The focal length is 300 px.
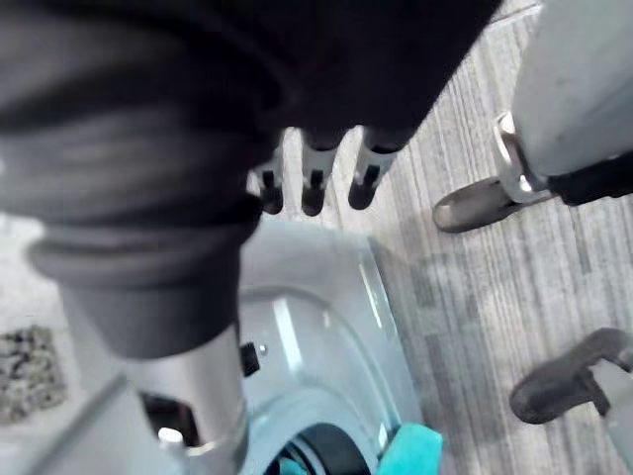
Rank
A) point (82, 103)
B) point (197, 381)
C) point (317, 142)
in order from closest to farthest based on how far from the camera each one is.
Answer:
point (82, 103) → point (197, 381) → point (317, 142)

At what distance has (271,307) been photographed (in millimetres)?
215

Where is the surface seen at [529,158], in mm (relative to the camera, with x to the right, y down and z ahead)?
(172, -70, 232)

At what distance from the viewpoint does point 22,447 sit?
9.4cm

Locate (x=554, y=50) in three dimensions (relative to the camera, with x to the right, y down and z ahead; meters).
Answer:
(0.129, -0.103, 0.154)

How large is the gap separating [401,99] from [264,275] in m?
0.167

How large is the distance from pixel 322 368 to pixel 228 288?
8.06 inches

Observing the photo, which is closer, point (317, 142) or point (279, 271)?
point (317, 142)

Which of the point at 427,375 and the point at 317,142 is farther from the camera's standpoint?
the point at 427,375

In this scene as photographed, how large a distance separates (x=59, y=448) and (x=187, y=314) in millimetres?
93

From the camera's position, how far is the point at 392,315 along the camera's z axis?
54.9cm

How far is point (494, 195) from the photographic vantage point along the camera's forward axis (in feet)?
1.387

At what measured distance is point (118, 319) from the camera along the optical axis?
0.054 metres

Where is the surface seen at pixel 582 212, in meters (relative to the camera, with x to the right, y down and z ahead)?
(0.394, -0.052, 0.428)

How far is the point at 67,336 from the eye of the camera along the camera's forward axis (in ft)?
0.360

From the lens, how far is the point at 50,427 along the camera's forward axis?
10.0cm

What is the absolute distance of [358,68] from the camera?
64mm

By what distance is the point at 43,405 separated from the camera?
101 mm

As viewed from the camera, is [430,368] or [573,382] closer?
[573,382]

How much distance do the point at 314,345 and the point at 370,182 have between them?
0.145 m

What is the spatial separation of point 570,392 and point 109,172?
609mm

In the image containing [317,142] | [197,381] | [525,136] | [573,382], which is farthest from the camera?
[573,382]

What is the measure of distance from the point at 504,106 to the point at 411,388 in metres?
0.466
